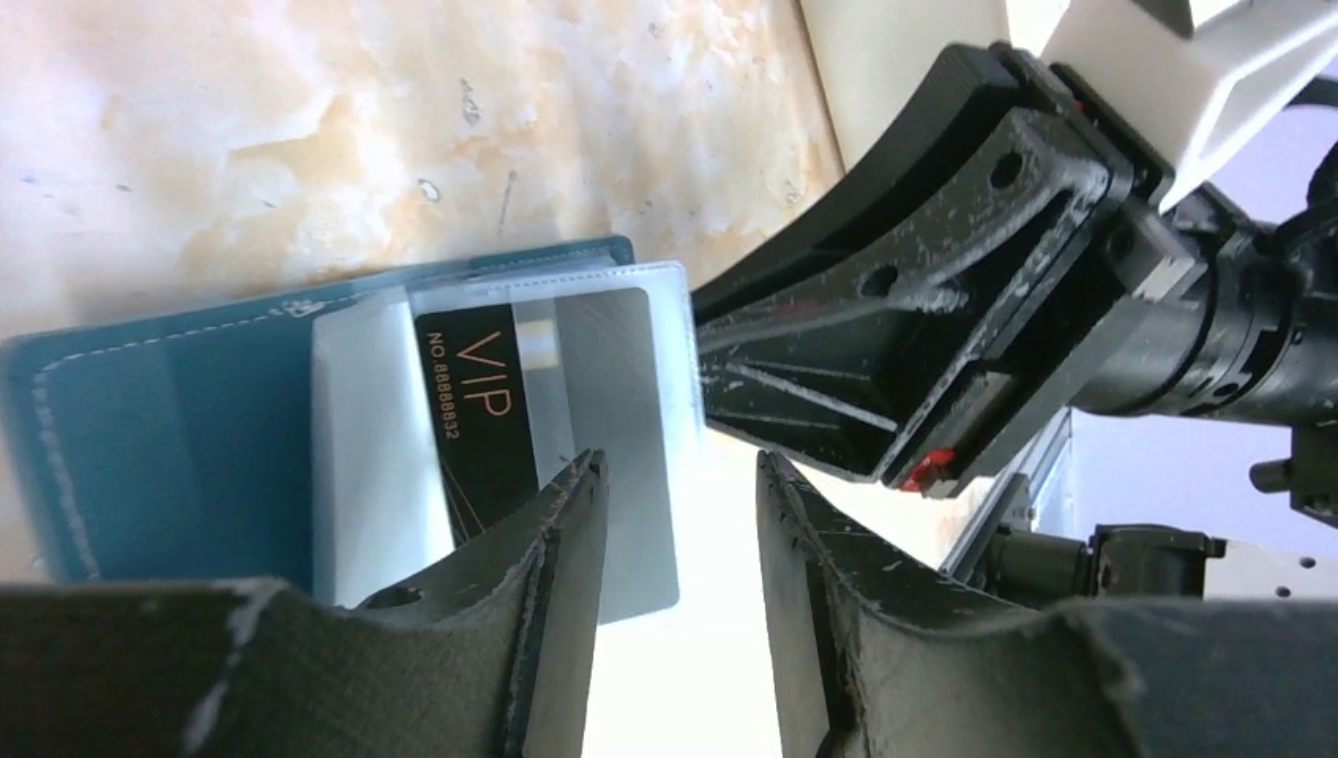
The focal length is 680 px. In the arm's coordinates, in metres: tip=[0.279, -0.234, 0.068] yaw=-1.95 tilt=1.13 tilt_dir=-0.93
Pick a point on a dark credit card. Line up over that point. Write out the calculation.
Dark credit card: pixel (466, 338)
Spot straight below the gripper: (648, 464)
Offset right in the picture: about -0.030 m
Offset up in the picture: about 0.028 m
Picture right, in the arm's axes = (cos(yaw), sin(yaw)) = (cos(-1.95), sin(-1.95)) = (-0.370, -0.929)
Picture up, in the arm's axes = (-sin(yaw), cos(yaw)) = (0.929, -0.370)
Move = offset right * picture right + offset up * picture up = -0.030 * (-0.370, -0.929) + 0.028 * (0.929, -0.370) = (0.037, 0.018) m
Target = tip + move = (0.279, -0.234) + (0.037, 0.018) = (0.316, -0.216) m
Distance to move = sqrt(0.037^2 + 0.018^2) = 0.041 m
Lined up to begin with (within 0.02 m)? 0.041 >= 0.02, so no
